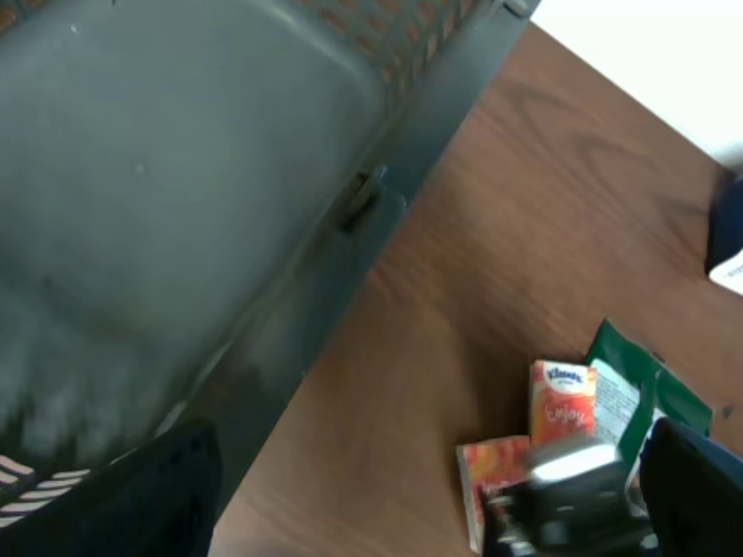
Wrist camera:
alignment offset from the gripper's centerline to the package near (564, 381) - Right: 4.3 inches; down: 8.3 inches.
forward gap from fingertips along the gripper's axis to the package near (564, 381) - 10.8 inches.
